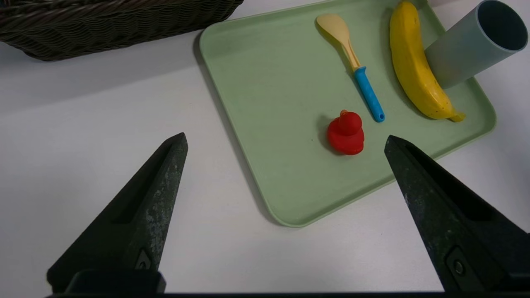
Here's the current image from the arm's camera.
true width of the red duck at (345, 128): 4.3 cm
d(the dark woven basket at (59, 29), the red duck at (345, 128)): 29.6 cm
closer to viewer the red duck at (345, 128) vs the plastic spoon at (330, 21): The red duck
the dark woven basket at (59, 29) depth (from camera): 23.5 cm
